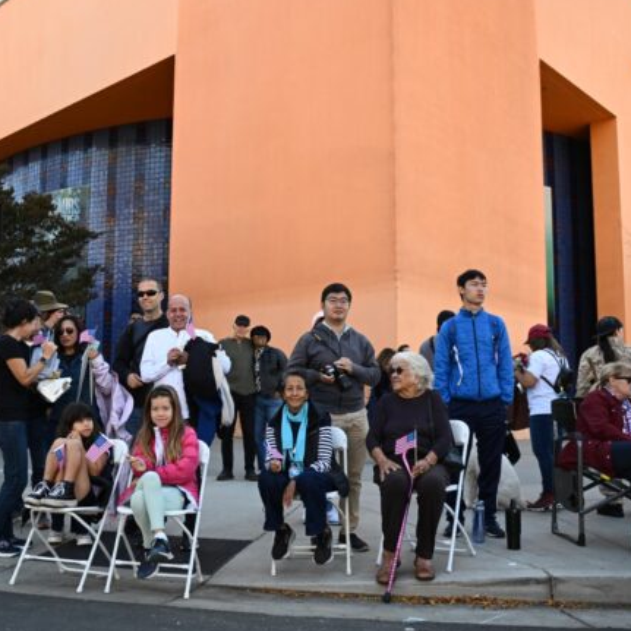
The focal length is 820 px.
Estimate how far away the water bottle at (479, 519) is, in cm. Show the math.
Opposite edges: (479, 499), (478, 544)
Physical span ≈ 31.9 cm
Span in the image = √((479 - 478)² + (544 - 499)²) = 45 px
Distance from the camera = focal length · physical span / span in the image = 820 · 31.9 / 45 = 581.3 cm
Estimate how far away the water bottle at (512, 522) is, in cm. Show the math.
Opposite edges: (513, 499), (512, 550)
Physical span ≈ 34.6 cm
Span in the image = √((513 - 512)² + (550 - 499)²) = 51 px
Distance from the camera = focal length · physical span / span in the image = 820 · 34.6 / 51 = 556.3 cm
